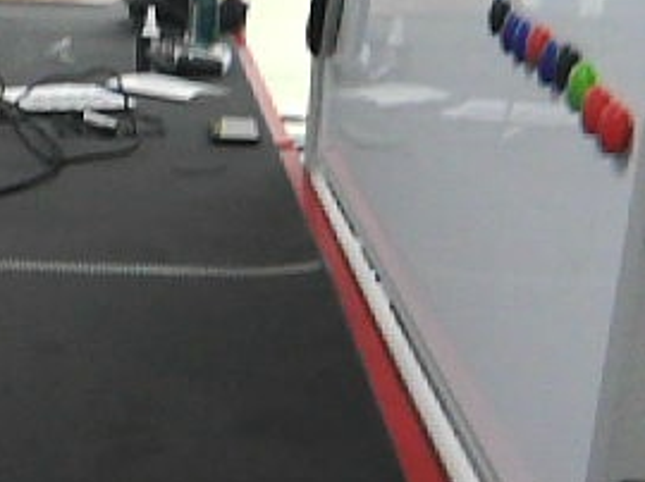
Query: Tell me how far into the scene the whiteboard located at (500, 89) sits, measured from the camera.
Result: 33.7 in
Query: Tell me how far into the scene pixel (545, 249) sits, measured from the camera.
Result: 29.8 in
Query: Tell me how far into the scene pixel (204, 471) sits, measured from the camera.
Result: 35.2 in
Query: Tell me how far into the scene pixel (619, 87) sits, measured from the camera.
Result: 25.0 in
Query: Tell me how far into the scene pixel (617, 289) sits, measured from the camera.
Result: 24.3 in
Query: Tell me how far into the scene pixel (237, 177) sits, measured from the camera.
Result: 66.9 in
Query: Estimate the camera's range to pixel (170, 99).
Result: 86.5 in
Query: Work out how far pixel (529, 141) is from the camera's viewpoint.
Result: 31.1 in
